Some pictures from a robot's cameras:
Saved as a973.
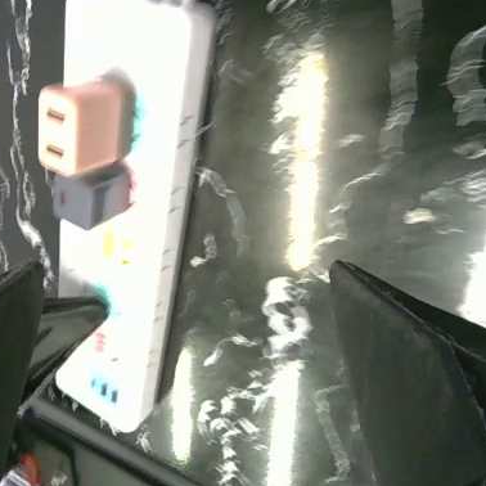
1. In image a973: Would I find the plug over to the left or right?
left
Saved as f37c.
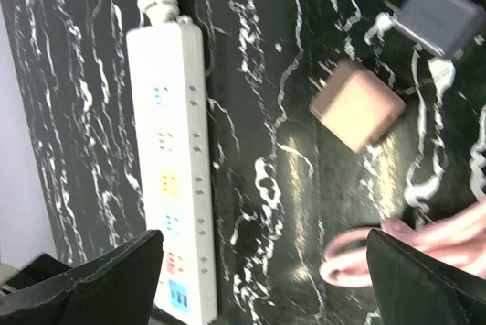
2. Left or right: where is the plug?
right
